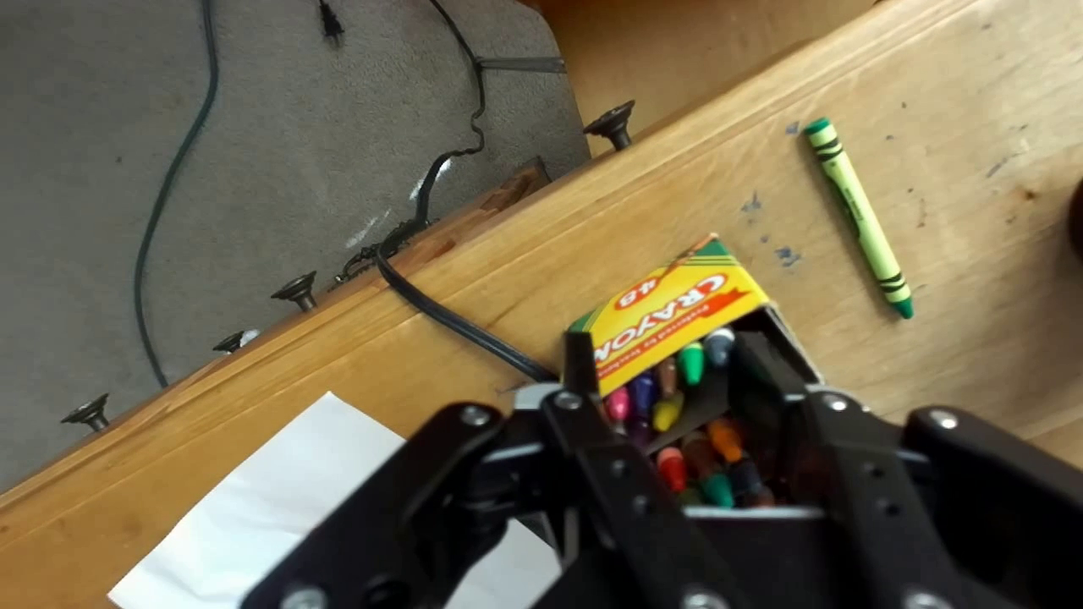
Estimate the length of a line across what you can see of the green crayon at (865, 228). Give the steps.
Actual size ≈ 9.0 cm
Opposite edges: (814, 120), (909, 318)
Size in the image = sqrt((909 - 814)^2 + (318 - 120)^2) = 220 px
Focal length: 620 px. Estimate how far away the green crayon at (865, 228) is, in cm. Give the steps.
Distance from the camera = focal length * actual size / size in the image = 620 * 9.0 / 220 = 25.4 cm
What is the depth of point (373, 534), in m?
0.088
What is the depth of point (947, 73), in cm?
22.6
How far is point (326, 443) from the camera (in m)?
0.260
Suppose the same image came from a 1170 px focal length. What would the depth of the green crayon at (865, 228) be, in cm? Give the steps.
Distance from the camera = focal length * actual size / size in the image = 1170 * 9.0 / 220 = 47.9 cm
